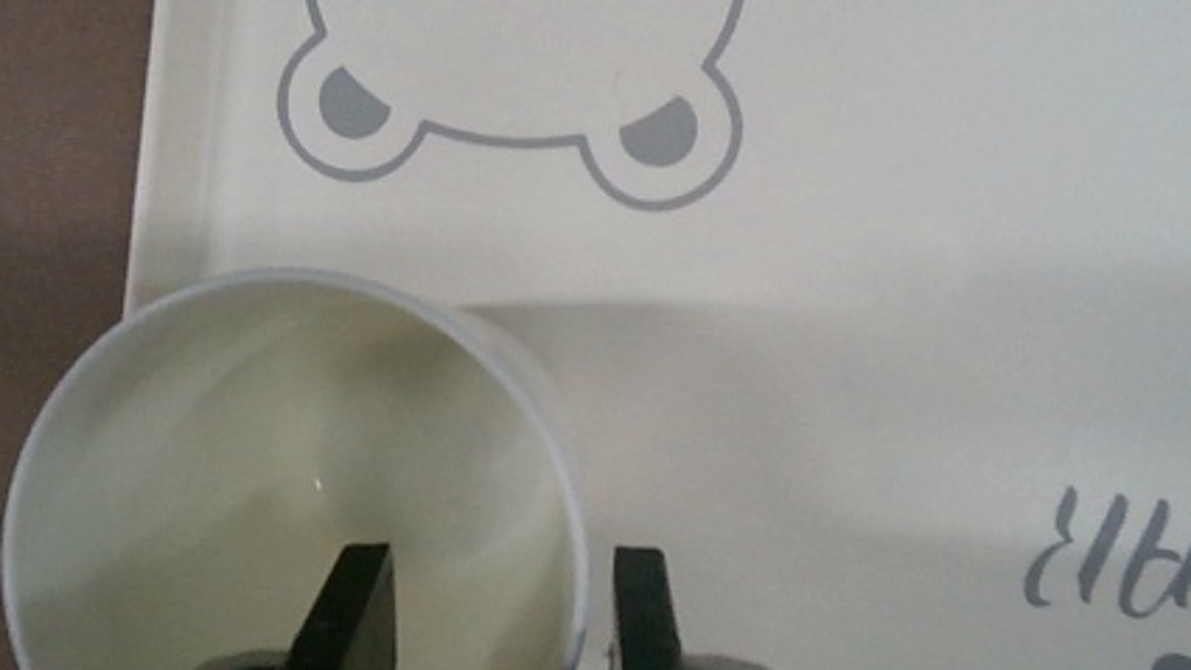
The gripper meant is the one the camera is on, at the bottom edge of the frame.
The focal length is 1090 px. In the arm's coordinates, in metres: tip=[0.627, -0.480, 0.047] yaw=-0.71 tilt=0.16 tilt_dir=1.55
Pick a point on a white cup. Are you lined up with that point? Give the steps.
White cup: pixel (273, 419)
Going straight down, the gripper lands at: (510, 623)
Gap right in the image ≈ -0.047 m
Gap up in the image ≈ 0.030 m
Image right, in the arm's axes = (cos(yaw), sin(yaw)) = (cos(-0.71), sin(-0.71)) = (0.758, -0.652)
Image up, in the arm's axes = (-sin(yaw), cos(yaw)) = (0.652, 0.758)
Move = gap right × image right + gap up × image up = -0.047 × (0.758, -0.652) + 0.030 × (0.652, 0.758) = (-0.016, 0.053) m
New position = tip + move = (0.627, -0.480) + (-0.016, 0.053) = (0.611, -0.427) m
Distance to move = √((-0.016)² + 0.053²) = 0.055 m
Lined up (within 0.02 m)? 0.055 ≥ 0.02, so no
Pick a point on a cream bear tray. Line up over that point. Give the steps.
Cream bear tray: pixel (914, 77)
Going straight down, the gripper lands at: (510, 623)
Gap right in the image ≈ 0.074 m
Gap up in the image ≈ 0.092 m
Image right, in the arm's axes = (cos(yaw), sin(yaw)) = (cos(-0.71), sin(-0.71)) = (0.758, -0.652)
Image up, in the arm's axes = (-sin(yaw), cos(yaw)) = (0.652, 0.758)
Move = gap right × image right + gap up × image up = 0.074 × (0.758, -0.652) + 0.092 × (0.652, 0.758) = (0.116, 0.021) m
New position = tip + move = (0.627, -0.480) + (0.116, 0.021) = (0.743, -0.459) m
Distance to move = √(0.116² + 0.021²) = 0.118 m
Lined up already (within 0.02 m)? 0.118 ≥ 0.02, so no
